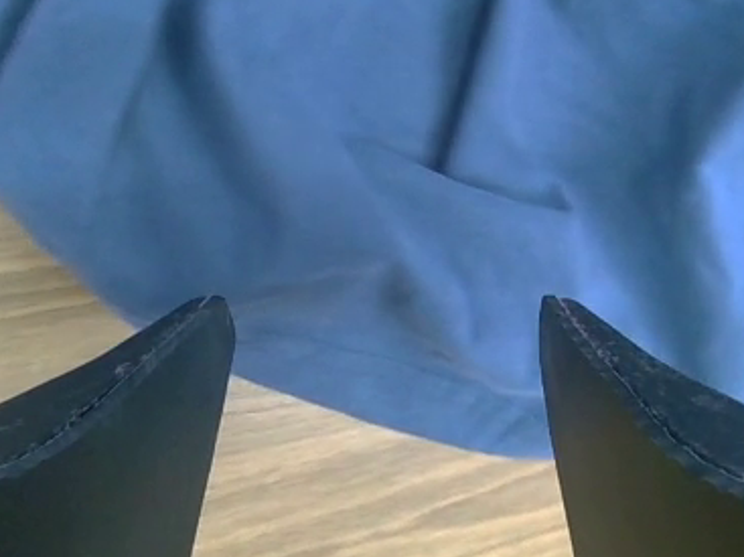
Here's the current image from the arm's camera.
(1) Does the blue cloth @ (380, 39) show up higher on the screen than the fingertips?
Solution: Yes.
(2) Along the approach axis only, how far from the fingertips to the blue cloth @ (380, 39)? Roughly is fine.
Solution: About 8 centimeters.
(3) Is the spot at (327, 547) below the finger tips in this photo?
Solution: Yes.
